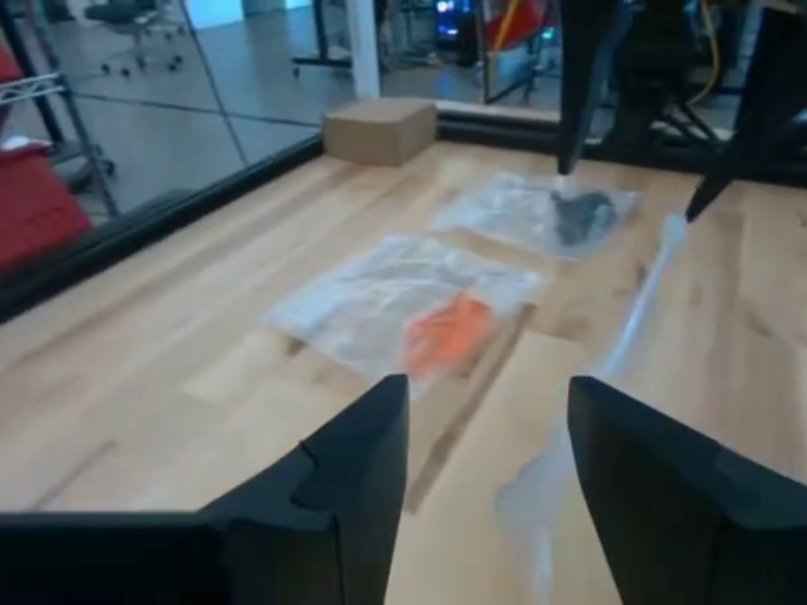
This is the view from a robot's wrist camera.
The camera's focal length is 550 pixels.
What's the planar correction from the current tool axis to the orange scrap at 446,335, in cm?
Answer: Left 0.8 cm, down 9.0 cm
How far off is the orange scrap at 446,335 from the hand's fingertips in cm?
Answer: Roughly 26.5 cm
